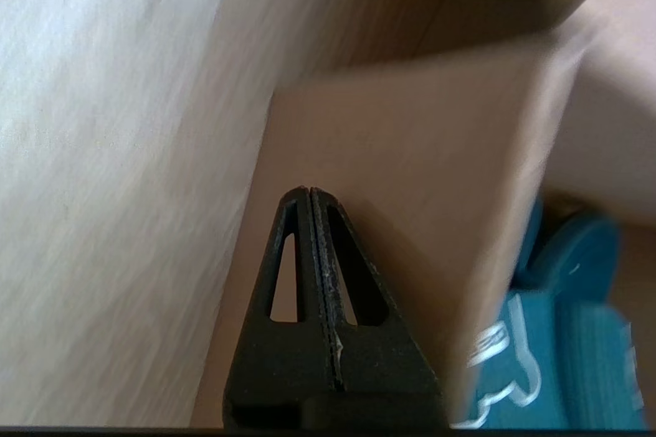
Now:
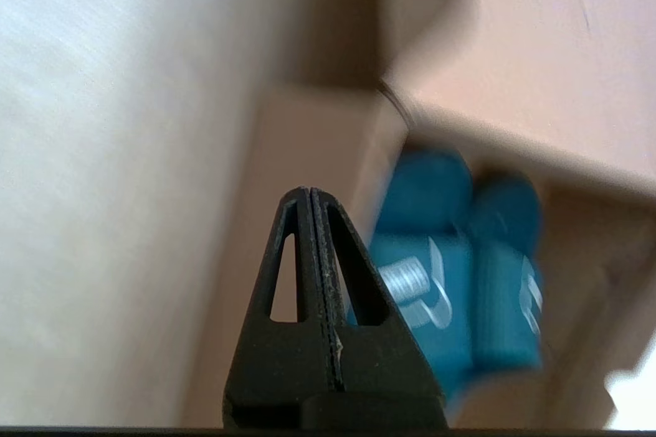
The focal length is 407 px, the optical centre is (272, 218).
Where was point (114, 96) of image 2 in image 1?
[66, 363]
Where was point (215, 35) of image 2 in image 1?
[196, 280]
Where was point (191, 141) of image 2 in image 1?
[161, 394]
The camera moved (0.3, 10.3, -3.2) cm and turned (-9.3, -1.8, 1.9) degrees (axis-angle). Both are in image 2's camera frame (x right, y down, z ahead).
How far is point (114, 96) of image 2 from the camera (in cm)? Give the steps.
Match in image 1: (66, 363)
Lens distortion: small
Without the rotation = (66, 363) rotated by (9.3, 1.8, -1.9) degrees = (94, 297)
Disparity in y = 297 - 96 = 201 px
Pixels from centre = 297 - 218 = 79 px
Depth = (focal length × move down - pixels from centre × move ahead) / disparity = (407 × 10.3 - 79 × (-3.2)) / 201 = (4192.1 - (-252.8)) / 201 = 4444.9 / 201 = 22.1 cm
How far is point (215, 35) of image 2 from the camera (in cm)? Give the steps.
Match in image 1: (196, 280)
Lens distortion: small
Without the rotation = (196, 280) rotated by (9.3, 1.8, -1.9) degrees = (211, 216)
Disparity in y = 216 - 35 = 181 px
Pixels from centre = 216 - 218 = -2 px
Depth = (focal length × move down - pixels from centre × move ahead) / disparity = (407 × 10.3 - (-2) × (-3.2)) / 181 = (4192.1 - 6.4) / 181 = 4185.7 / 181 = 23.1 cm
